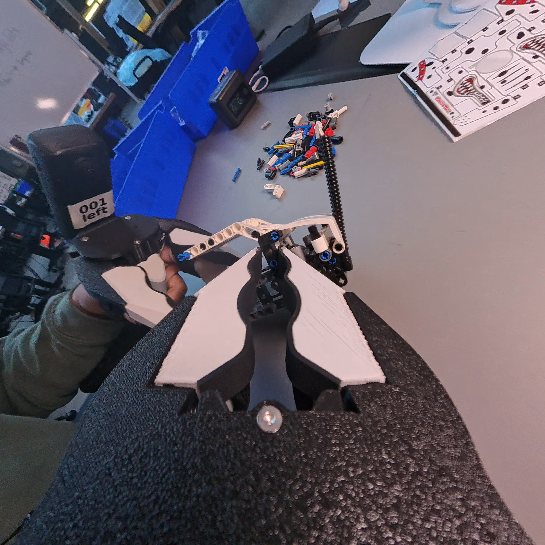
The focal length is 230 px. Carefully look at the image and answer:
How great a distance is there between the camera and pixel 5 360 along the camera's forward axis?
28.2cm

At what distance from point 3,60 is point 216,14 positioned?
2.05m

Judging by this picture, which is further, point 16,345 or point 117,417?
point 16,345

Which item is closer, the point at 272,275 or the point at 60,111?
the point at 272,275

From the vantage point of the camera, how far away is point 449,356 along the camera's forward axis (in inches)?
5.63

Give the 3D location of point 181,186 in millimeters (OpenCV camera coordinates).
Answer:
(-191, -181, 481)

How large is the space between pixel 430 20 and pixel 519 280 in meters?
0.32

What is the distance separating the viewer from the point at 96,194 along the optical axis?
19.4 cm

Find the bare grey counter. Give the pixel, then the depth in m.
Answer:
(442,265), 0.164 m

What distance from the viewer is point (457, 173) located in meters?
0.18

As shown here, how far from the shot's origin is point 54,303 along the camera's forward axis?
0.892 ft

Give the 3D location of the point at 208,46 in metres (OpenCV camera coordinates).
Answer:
(-0.132, -0.462, 0.468)

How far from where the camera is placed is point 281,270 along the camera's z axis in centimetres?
13.2

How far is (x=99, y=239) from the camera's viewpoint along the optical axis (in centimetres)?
20.3

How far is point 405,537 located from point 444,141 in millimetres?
261

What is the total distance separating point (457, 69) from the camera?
0.21m

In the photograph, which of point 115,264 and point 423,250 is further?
point 115,264

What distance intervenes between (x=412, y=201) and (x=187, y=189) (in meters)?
0.42
